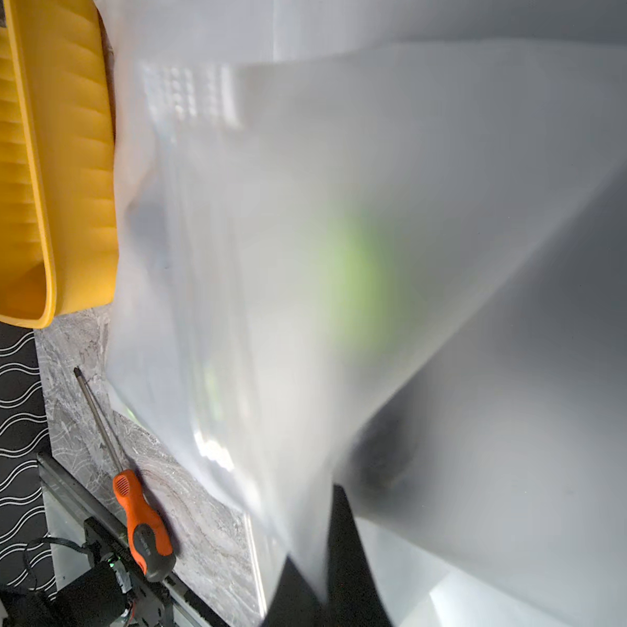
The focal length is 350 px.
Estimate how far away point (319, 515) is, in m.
0.080
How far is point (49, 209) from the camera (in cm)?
26.5
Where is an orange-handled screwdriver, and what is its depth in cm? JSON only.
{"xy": [150, 545], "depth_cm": 34.4}
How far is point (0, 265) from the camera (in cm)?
40.6
